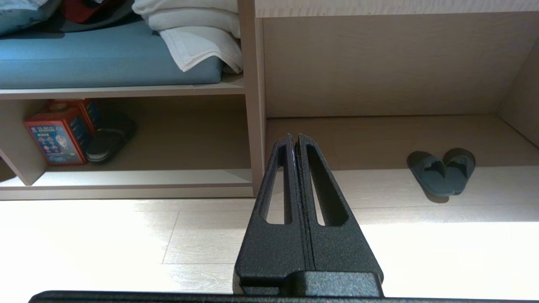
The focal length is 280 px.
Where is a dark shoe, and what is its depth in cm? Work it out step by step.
Position in the image: (427, 167)
Opposite edges: (418, 182), (445, 165)
Apparent span = sqrt((445 - 418)^2 + (182 - 165)^2) = 32 px
True span ≈ 11.3 cm
Distance from the camera = focal length * true span / apparent span = 280 * 11.3 / 32 = 98.9 cm
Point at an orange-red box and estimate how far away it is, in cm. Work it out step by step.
Position in the image: (57, 127)
Opposite edges: (49, 111), (71, 164)
Apparent span = sqrt((71 - 49)^2 + (164 - 111)^2) = 57 px
True span ≈ 20.0 cm
Distance from the camera = focal length * true span / apparent span = 280 * 20.0 / 57 = 98.2 cm
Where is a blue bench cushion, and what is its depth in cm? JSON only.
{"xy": [116, 56], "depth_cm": 70.0}
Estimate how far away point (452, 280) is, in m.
0.74
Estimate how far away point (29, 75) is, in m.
0.71
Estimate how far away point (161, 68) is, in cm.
70.5
